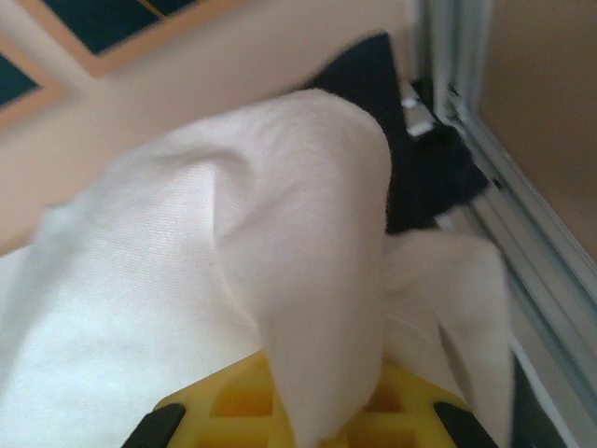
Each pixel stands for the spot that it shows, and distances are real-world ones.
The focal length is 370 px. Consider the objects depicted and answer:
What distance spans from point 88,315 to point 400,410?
0.10m

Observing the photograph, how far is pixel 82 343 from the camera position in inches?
4.51

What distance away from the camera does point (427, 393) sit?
0.07m

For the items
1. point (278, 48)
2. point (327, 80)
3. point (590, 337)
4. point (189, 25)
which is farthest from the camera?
point (278, 48)

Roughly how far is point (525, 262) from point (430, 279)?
136 millimetres

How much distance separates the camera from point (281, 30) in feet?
0.82

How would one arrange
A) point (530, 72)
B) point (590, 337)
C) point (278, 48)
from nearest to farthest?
point (590, 337)
point (530, 72)
point (278, 48)

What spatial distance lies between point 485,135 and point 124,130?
279mm

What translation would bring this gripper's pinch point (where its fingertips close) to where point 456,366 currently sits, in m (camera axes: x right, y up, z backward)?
(0.044, -0.005, -0.013)

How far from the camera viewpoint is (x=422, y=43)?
0.28 meters

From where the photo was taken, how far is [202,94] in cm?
27.5

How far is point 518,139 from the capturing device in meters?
0.25

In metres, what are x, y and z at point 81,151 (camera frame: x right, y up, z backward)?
(-0.171, 0.060, -0.288)

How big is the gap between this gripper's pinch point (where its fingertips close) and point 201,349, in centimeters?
3.1

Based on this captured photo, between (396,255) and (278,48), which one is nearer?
(396,255)

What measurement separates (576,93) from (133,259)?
215mm

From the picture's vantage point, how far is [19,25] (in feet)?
0.69

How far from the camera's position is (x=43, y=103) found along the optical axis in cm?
24.9

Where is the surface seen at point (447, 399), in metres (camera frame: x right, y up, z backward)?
(0.026, -0.030, -0.063)

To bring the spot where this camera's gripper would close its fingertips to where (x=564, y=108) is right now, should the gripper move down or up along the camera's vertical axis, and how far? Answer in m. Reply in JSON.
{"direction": "up", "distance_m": 0.098}

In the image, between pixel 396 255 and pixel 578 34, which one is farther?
pixel 578 34

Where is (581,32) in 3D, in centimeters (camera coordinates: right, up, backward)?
(12.9, 8.9, -16.7)

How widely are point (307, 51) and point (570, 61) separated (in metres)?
0.16

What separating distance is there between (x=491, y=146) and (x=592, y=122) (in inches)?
3.93

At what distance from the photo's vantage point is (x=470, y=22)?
0.768 feet

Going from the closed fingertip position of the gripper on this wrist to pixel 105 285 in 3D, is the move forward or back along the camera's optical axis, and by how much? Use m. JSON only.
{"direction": "forward", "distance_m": 0.022}

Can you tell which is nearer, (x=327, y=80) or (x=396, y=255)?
(x=396, y=255)
